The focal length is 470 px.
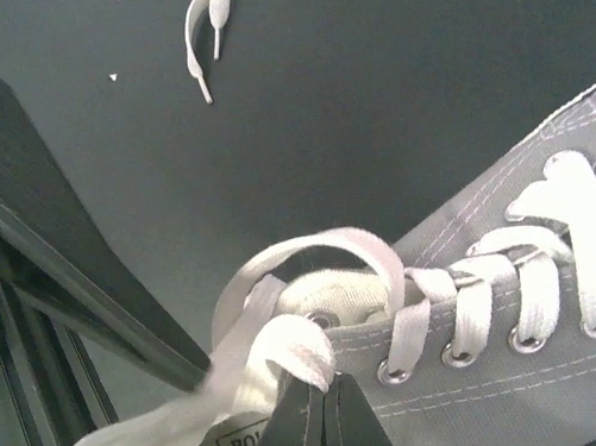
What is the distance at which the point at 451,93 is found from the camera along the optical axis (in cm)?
19.0

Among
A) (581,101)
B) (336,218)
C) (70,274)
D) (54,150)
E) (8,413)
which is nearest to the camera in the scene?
(70,274)

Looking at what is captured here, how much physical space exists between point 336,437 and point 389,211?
0.13 metres

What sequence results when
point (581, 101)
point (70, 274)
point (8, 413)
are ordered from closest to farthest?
point (70, 274), point (581, 101), point (8, 413)

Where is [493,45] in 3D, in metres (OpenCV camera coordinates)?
(0.079, -0.072, 0.187)

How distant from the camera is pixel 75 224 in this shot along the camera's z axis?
9.6 centimetres

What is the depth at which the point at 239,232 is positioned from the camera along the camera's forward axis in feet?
0.73

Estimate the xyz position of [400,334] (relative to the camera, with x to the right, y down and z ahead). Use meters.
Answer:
(0.023, 0.026, 0.105)

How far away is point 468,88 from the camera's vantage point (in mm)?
188

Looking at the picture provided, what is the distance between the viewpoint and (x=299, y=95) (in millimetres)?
228

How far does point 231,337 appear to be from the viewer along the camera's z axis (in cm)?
12.2

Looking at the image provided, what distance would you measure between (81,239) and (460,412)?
0.320 ft

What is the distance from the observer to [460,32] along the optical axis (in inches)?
7.71

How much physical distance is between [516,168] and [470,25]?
9.5 centimetres

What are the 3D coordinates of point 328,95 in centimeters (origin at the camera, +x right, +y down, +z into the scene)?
(1.5, -5.9, 21.9)

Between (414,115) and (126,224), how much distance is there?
166 millimetres

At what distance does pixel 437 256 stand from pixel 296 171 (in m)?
0.10

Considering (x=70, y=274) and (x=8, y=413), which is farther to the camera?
(x=8, y=413)

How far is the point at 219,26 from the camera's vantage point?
26.5 cm

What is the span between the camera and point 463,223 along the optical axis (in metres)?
0.13

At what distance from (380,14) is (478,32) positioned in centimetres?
4.8

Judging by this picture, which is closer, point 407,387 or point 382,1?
point 407,387

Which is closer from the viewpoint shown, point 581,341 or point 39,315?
point 581,341
